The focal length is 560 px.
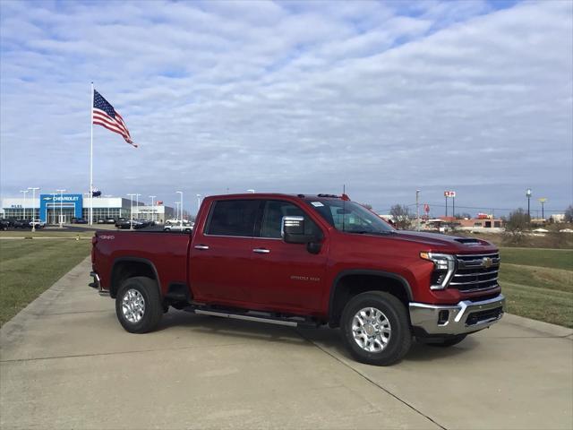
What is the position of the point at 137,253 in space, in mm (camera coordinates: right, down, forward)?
(-2127, 543, 7926)

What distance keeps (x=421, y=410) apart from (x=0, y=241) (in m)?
34.9

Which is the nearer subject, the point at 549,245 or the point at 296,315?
the point at 296,315

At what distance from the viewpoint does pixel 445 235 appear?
6.87 meters

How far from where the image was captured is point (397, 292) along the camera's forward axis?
631cm

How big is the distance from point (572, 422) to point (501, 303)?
1899 mm

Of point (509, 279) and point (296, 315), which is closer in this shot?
point (296, 315)

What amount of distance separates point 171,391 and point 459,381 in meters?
2.92

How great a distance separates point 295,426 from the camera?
4.41 metres

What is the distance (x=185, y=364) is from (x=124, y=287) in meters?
2.24

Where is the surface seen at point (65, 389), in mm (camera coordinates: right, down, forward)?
(-2126, 1677, 5352)

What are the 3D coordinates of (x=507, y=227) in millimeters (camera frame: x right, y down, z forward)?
(28154, 1542, 70875)

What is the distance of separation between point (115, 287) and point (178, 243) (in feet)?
4.99

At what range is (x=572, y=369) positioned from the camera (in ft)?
20.3

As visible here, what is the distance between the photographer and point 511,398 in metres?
5.22

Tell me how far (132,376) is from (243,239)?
2187 millimetres

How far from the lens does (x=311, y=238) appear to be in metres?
6.47

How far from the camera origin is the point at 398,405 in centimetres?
493

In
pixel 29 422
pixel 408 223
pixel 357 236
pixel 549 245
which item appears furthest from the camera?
pixel 549 245

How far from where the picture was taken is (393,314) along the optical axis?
19.4 feet

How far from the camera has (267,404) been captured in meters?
4.91

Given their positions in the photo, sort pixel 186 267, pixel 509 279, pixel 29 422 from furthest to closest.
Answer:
pixel 509 279
pixel 186 267
pixel 29 422

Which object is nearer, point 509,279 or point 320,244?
point 320,244
